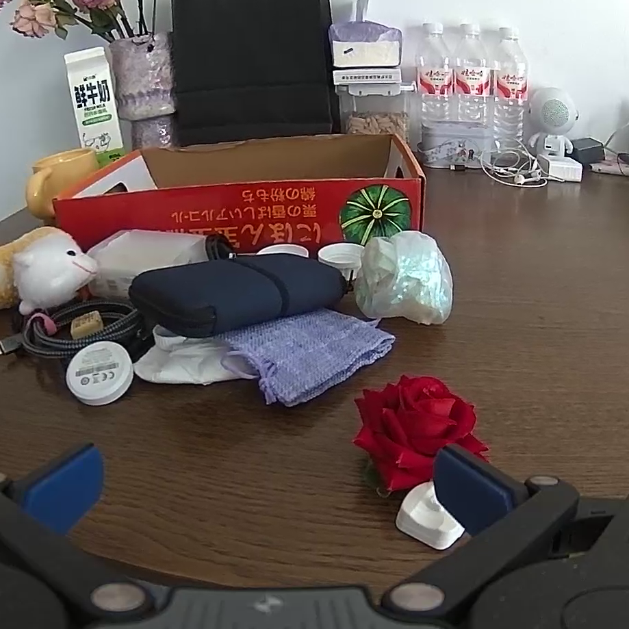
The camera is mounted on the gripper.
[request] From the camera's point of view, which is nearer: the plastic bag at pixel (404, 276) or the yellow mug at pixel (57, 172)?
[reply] the plastic bag
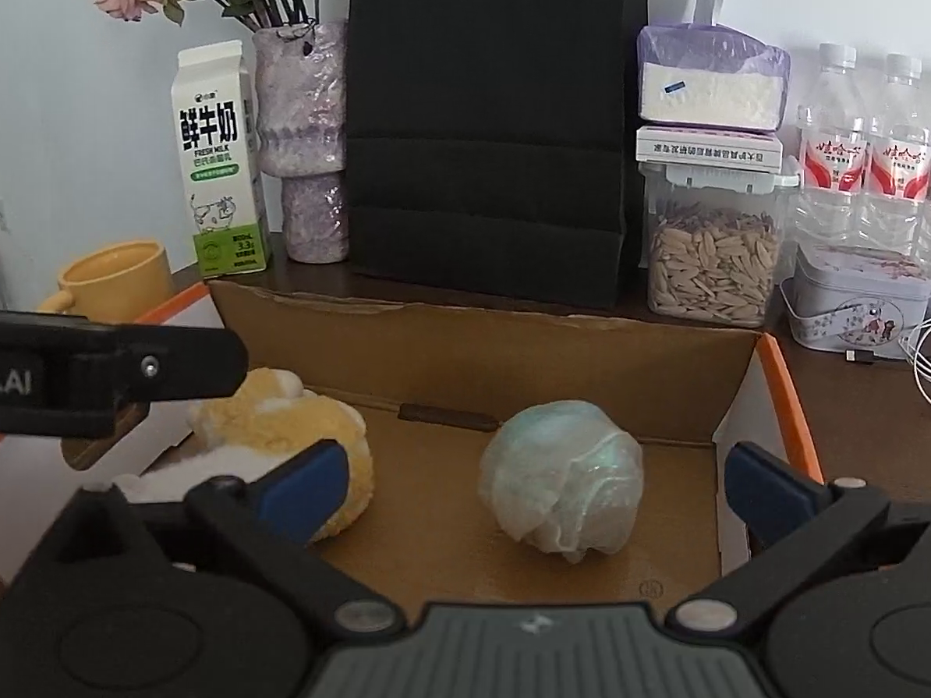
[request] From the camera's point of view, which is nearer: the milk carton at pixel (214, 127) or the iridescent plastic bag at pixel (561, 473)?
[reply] the iridescent plastic bag
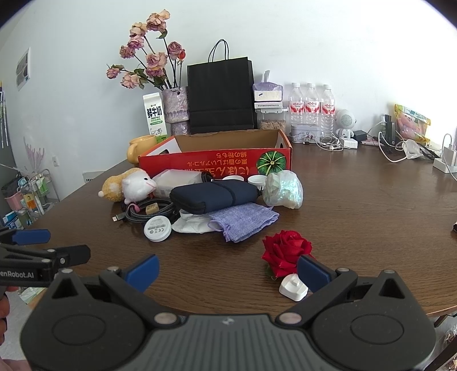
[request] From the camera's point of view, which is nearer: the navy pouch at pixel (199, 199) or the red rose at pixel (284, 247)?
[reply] the red rose
